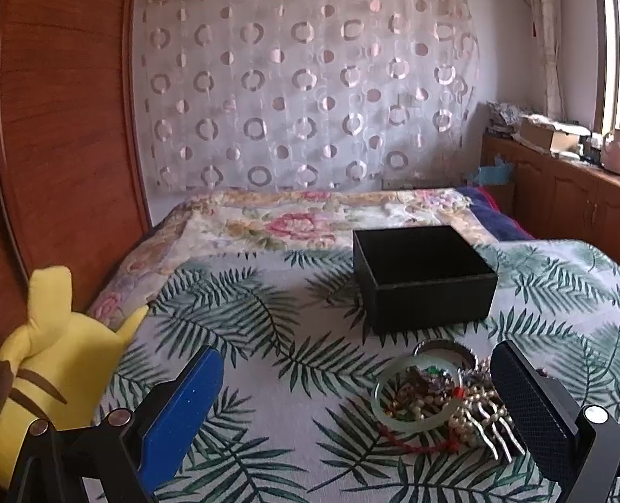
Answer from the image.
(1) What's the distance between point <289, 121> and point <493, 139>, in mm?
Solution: Around 1393 mm
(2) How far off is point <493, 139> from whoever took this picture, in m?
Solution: Around 1.953 m
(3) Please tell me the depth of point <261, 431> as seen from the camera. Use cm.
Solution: Around 22.7 cm
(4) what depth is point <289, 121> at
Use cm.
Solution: Around 204.0 cm
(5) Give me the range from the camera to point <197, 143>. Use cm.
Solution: Around 207.1 cm
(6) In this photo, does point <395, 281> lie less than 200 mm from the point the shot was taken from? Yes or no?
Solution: No
